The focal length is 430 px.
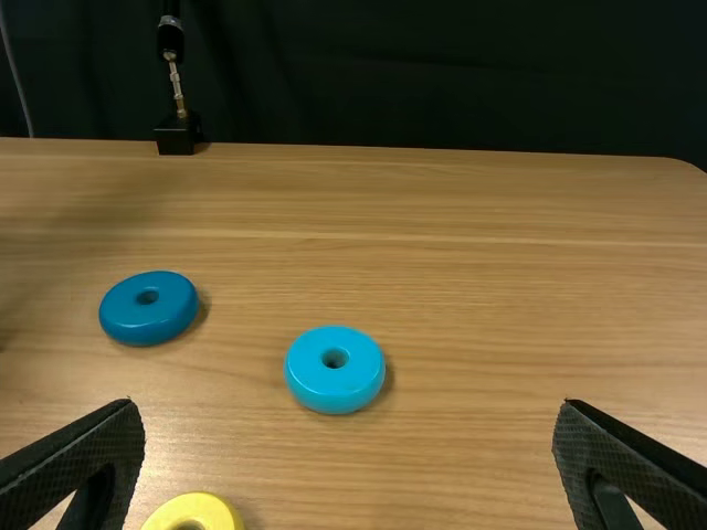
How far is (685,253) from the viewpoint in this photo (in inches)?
16.00

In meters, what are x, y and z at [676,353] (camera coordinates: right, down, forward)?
(0.236, 0.062, 0.304)

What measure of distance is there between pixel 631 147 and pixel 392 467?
66.6cm

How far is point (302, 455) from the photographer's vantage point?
0.779 feet

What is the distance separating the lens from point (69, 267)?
36.8 cm

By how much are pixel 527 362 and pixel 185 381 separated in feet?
0.753

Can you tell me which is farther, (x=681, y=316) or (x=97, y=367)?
(x=681, y=316)

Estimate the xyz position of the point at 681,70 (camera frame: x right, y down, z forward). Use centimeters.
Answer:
(46.9, -27.6, 59.5)

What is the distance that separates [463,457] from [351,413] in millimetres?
68

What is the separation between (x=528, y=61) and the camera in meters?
0.611

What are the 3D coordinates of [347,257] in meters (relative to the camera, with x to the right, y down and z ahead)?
(0.001, -0.008, 0.387)

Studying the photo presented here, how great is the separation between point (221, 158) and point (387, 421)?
42.5cm

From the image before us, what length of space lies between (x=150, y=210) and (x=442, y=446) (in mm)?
368

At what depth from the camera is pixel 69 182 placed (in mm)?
496

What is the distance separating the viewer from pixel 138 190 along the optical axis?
1.588 feet

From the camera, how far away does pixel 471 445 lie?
0.244 m

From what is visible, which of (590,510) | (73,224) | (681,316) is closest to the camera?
(590,510)

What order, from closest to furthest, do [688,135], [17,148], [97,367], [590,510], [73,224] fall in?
[590,510], [97,367], [73,224], [17,148], [688,135]

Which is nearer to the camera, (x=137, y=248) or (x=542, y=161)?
(x=137, y=248)

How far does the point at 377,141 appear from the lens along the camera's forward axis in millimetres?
700

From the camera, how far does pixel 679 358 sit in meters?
0.300

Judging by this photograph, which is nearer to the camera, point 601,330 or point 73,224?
point 601,330

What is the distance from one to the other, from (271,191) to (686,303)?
406 millimetres
